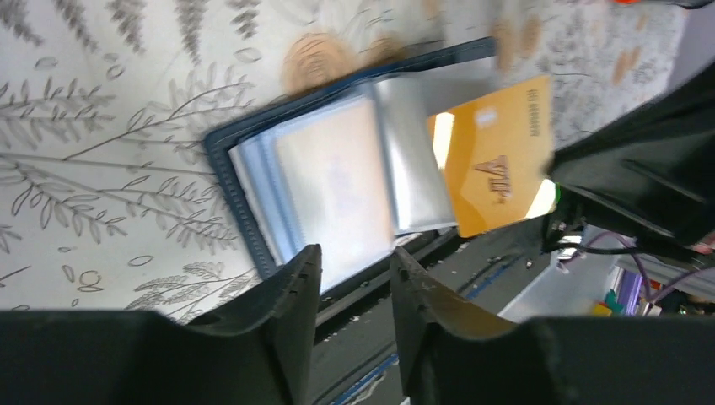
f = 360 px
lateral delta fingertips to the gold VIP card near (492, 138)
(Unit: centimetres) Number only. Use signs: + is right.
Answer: 6.5
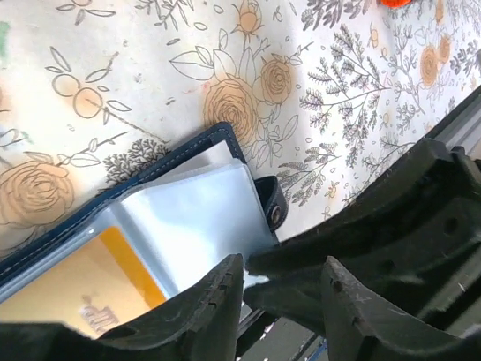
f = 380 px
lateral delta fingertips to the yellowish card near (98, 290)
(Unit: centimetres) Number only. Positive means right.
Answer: -7.8
